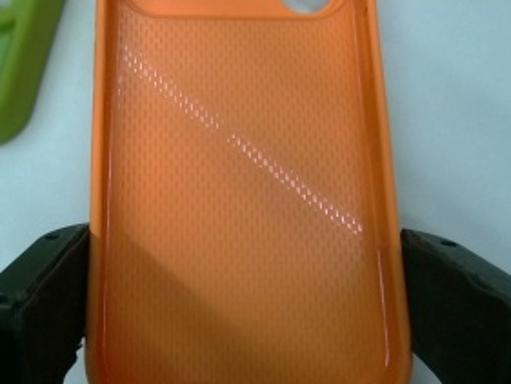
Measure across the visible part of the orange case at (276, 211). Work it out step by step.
Actual size ≈ 6.6 cm
Endpoints: (91, 211), (395, 211)
Apparent size = 395 - 91 = 304 px
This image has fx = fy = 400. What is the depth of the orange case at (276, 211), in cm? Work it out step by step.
Depth = focal length · actual size / apparent size = 400 · 6.6 / 304 = 8.7 cm
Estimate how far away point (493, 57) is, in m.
0.118
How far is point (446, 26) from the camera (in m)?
0.121
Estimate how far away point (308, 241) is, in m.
0.089
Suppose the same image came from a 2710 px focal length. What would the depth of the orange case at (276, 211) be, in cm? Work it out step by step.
Depth = focal length · actual size / apparent size = 2710 · 6.6 / 304 = 58.8 cm
